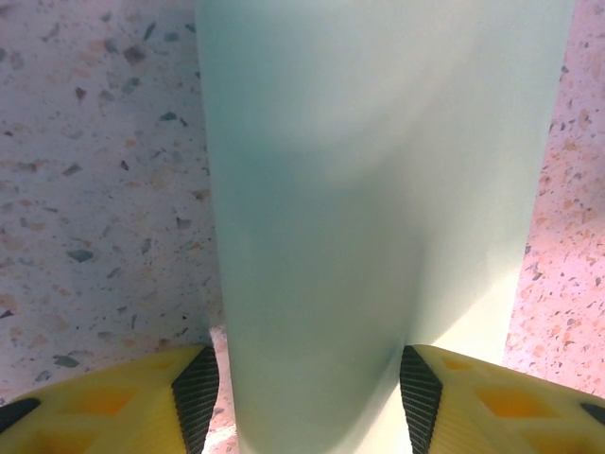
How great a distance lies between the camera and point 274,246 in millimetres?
84

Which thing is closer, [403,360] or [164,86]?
[164,86]

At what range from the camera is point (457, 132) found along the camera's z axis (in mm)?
86

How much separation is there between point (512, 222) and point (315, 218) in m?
0.058

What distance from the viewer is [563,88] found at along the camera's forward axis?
3.55 inches

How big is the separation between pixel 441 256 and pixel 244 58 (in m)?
0.068

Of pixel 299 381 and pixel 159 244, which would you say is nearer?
pixel 159 244

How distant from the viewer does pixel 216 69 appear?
0.069 m

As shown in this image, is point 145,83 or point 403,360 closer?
point 145,83

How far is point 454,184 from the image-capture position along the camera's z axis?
90 millimetres

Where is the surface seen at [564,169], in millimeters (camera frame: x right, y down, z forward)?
(72, -15, 99)

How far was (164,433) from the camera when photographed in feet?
0.205

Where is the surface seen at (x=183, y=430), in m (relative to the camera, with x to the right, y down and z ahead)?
(-0.023, 0.040, 0.072)

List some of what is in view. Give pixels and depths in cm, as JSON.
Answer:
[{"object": "paper", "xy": [378, 189], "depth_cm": 8.6}, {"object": "speckled table", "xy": [95, 189], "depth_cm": 7.1}]

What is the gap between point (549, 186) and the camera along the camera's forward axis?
3.94 inches

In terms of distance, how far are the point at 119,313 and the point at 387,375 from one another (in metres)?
0.075

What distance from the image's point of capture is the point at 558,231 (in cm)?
10.7

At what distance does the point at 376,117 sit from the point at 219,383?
0.076 m
